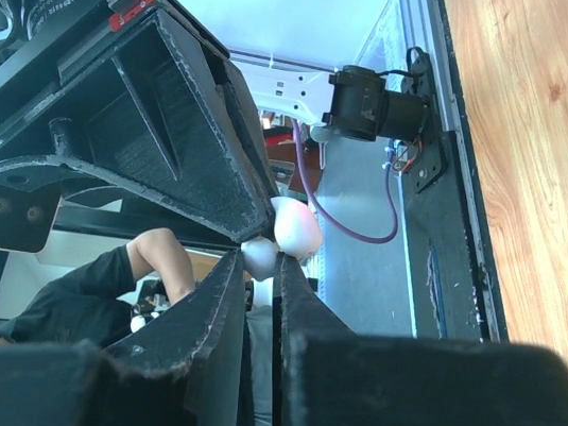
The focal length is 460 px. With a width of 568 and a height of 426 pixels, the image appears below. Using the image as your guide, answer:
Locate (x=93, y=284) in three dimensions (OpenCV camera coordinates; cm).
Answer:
(-47.3, 17.7, 112.2)

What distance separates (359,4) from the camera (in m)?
0.83

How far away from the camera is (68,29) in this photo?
15.8cm

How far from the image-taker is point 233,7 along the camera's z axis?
84.5 cm

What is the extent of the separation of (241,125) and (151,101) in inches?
1.30

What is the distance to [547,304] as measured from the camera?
1.262ft

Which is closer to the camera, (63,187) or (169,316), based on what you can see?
(169,316)

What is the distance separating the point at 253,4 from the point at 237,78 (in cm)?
72.8

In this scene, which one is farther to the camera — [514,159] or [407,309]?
[407,309]

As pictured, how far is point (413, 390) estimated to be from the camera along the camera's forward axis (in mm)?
32

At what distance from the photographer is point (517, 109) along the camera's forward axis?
0.45 m

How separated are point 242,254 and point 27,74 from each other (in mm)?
111

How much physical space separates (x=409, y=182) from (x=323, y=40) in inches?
16.46

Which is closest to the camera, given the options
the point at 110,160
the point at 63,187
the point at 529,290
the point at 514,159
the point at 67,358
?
the point at 67,358

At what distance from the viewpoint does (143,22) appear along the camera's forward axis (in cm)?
15.0

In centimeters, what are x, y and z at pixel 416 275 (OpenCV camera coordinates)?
(16.9, 8.0, 58.8)

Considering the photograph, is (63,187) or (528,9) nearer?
(63,187)

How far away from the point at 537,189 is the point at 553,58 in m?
0.12

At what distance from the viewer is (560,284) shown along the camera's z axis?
37.5 cm

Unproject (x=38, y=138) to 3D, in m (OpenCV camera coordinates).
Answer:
(-0.096, -0.029, 0.174)

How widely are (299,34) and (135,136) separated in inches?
31.83

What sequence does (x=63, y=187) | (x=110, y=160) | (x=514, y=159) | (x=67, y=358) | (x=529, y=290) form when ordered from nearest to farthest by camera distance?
(x=67, y=358) < (x=110, y=160) < (x=63, y=187) < (x=529, y=290) < (x=514, y=159)

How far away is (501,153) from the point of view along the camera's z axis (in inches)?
18.35
